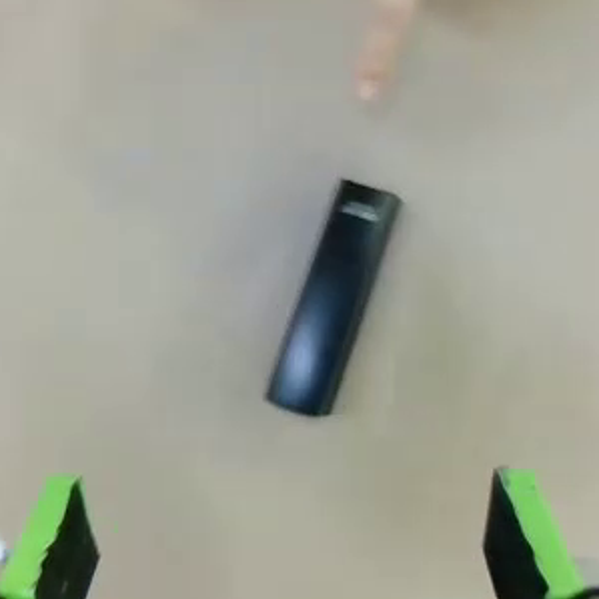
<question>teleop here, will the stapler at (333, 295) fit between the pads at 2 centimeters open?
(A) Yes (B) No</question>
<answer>B</answer>
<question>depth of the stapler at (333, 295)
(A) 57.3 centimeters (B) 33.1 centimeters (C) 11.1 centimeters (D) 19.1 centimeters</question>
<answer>B</answer>
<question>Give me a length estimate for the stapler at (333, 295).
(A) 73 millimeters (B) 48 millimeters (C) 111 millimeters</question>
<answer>C</answer>
